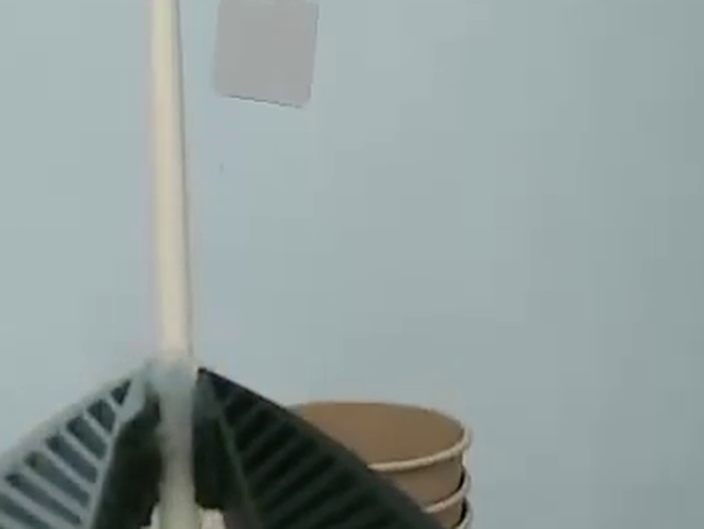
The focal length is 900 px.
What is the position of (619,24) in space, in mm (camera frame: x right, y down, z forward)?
(164, -148, 578)

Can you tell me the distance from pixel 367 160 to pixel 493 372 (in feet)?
0.504

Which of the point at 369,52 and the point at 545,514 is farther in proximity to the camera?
the point at 545,514

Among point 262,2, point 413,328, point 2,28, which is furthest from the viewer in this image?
point 413,328

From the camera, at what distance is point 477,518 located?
0.564 meters

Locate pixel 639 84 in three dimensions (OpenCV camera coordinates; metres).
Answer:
(0.178, -0.113, 0.590)

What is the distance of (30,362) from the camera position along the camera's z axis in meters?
0.443

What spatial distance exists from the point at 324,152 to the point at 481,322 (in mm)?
145

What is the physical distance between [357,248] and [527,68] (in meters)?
0.153

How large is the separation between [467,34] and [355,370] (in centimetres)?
20.6

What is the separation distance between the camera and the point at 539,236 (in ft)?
1.874

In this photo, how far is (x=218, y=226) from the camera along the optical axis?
0.481 m

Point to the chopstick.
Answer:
(166, 86)

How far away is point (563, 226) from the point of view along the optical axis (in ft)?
1.898

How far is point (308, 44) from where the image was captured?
490mm

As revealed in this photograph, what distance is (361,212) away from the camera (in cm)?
51.6

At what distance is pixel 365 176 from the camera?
515 mm

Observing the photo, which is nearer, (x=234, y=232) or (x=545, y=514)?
(x=234, y=232)
